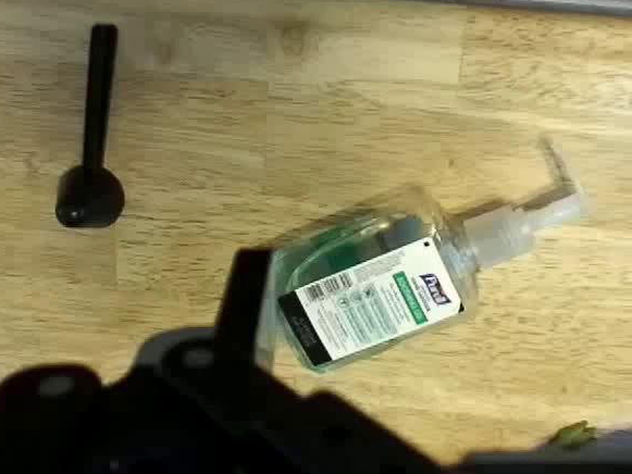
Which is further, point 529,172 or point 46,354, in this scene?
point 46,354

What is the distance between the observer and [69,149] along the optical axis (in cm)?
44.2

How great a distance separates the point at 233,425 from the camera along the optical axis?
0.324 feet

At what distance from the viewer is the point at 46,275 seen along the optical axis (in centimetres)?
47.5

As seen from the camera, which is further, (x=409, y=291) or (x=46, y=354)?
(x=46, y=354)

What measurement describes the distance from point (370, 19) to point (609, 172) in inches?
5.90

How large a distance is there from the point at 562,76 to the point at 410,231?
0.363 feet

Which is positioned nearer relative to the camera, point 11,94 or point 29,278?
point 11,94

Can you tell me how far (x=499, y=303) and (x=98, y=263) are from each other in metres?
0.232

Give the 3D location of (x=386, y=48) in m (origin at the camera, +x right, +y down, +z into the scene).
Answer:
(0.036, -0.097, 0.402)

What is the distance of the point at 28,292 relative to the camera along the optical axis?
481 millimetres

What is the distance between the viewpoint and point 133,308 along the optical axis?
1.570 feet

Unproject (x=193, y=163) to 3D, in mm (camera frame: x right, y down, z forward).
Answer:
(-67, -41, 438)

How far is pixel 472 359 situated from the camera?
47.0cm

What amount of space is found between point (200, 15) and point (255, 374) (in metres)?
0.326

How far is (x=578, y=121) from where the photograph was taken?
406mm

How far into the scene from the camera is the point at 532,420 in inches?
18.96

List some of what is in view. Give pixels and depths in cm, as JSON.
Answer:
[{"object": "black scoop", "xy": [91, 135], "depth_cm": 42.9}]
